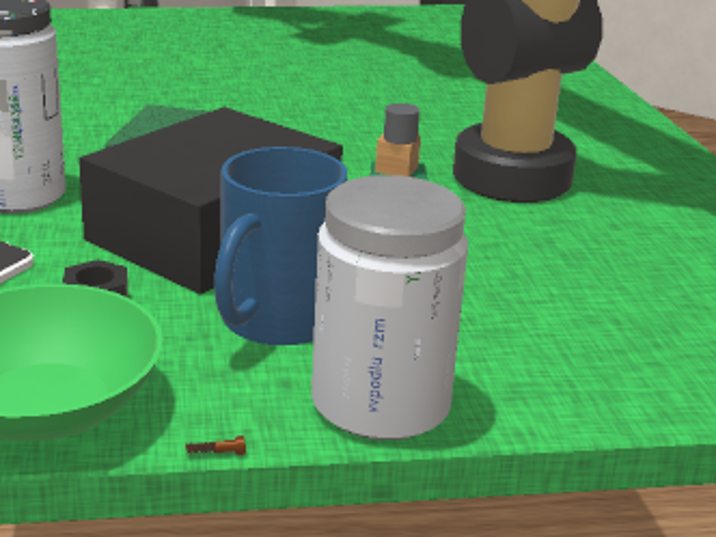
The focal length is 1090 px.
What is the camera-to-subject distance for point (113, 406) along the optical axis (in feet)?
1.735

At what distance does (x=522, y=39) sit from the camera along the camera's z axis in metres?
0.782

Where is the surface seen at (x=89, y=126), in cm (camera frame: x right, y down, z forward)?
(-23.6, -12.5, 94.2)

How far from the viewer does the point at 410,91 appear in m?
1.067

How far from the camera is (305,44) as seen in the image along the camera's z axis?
119.6 cm

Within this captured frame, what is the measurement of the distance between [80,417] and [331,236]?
149 mm

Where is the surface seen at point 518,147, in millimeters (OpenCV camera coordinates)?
(121, -92, 840)

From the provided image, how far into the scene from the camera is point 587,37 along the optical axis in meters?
0.809

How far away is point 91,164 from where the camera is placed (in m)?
0.712

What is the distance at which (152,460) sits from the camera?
1.775ft

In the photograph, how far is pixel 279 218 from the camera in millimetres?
605

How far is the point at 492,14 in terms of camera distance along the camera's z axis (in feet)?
2.615

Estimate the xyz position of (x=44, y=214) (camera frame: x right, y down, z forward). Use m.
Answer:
(-0.229, -0.039, 0.780)
